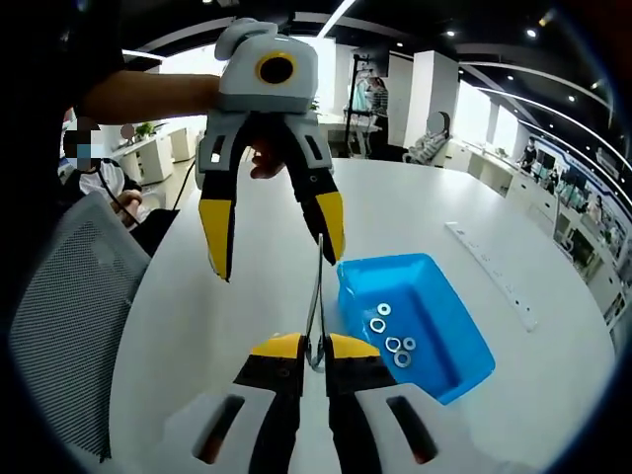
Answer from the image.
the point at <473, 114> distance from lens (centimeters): 305.3
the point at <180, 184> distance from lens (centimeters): 234.1
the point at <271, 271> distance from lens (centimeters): 27.3
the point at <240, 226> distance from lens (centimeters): 34.9
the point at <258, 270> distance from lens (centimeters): 27.3
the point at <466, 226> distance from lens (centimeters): 39.9
